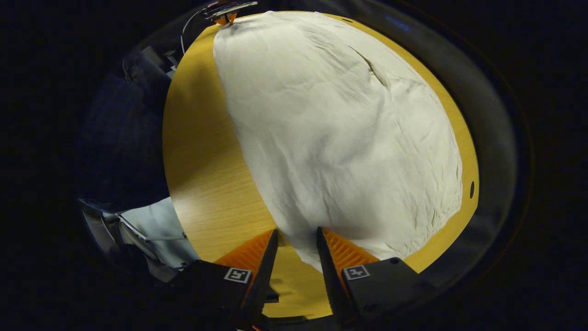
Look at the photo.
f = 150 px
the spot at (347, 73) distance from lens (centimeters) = 13.7
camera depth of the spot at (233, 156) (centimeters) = 13.0
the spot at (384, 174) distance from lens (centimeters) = 12.8
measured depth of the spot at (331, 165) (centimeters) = 12.9
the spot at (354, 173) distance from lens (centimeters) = 12.9
